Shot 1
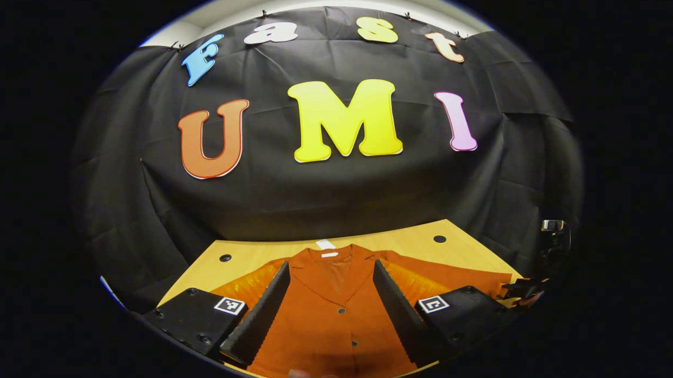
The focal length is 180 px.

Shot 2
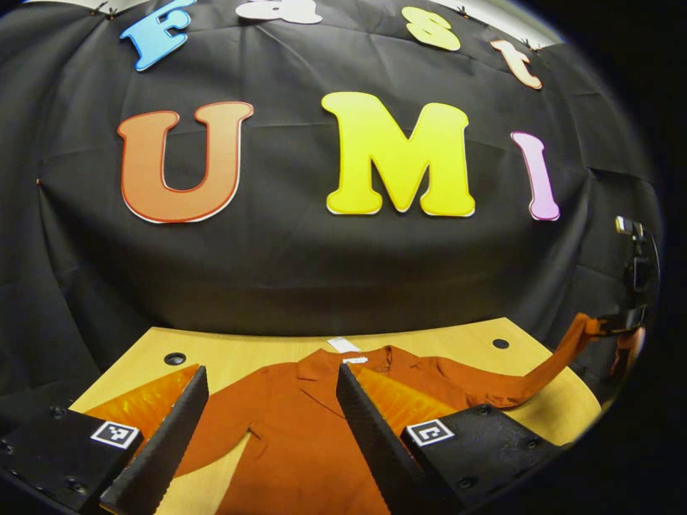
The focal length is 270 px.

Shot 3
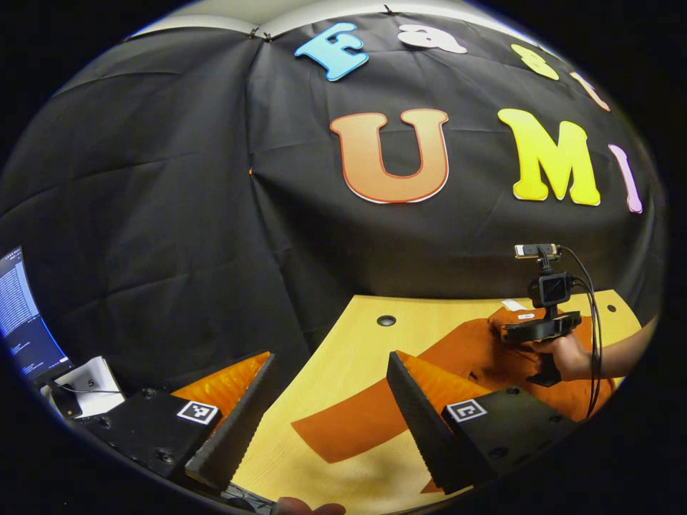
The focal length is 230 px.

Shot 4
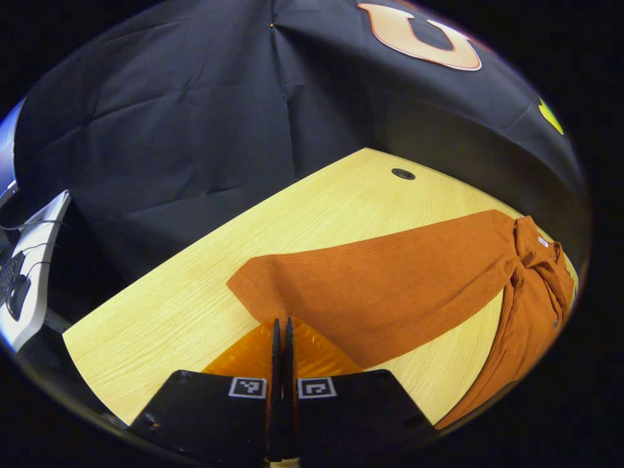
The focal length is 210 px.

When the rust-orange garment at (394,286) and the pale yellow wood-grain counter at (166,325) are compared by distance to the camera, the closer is the pale yellow wood-grain counter.
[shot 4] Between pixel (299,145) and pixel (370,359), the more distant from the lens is pixel (299,145).
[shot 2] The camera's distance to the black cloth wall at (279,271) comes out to 553 mm.
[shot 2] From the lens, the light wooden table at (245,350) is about 554 mm away.
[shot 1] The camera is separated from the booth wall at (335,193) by 571 mm.
